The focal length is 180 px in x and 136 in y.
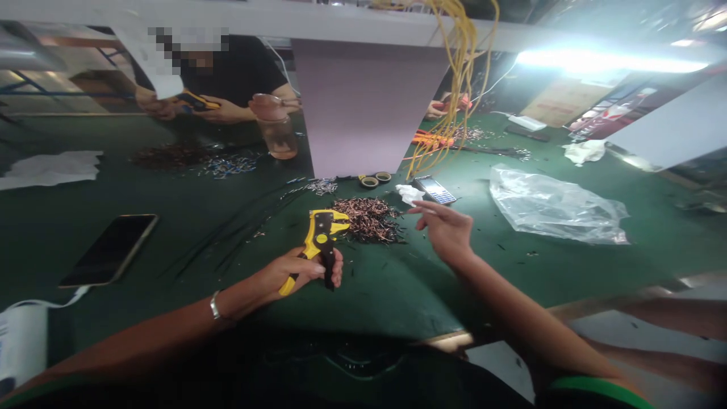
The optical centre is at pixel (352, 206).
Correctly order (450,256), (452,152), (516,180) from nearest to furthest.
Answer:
1. (450,256)
2. (516,180)
3. (452,152)

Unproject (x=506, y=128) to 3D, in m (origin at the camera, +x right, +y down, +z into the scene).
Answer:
(0.669, -0.451, 0.781)

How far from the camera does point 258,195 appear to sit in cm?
44.1

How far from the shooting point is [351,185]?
48.0cm

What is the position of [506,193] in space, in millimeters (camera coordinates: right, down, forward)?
(428, -47, 499)

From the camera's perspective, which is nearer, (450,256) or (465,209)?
(450,256)

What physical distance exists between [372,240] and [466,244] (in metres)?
0.172

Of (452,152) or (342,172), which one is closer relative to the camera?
(342,172)

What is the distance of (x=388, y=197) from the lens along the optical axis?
1.522 feet

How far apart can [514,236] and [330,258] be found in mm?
430

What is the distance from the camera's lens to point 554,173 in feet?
1.974

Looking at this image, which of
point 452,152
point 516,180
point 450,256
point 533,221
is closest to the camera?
point 450,256

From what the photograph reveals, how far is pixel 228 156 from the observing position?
53.3 cm

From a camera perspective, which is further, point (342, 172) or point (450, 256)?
point (342, 172)

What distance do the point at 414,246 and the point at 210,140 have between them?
2.429 feet

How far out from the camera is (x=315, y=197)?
0.447 m

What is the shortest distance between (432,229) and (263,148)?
577mm

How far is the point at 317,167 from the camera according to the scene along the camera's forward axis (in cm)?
45.1

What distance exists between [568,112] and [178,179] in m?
1.425

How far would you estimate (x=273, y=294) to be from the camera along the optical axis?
10.04 inches

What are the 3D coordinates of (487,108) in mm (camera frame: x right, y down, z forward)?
(1703, -1631, 2271)

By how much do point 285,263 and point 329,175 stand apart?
1.051ft

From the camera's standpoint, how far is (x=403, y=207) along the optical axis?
1.456 feet
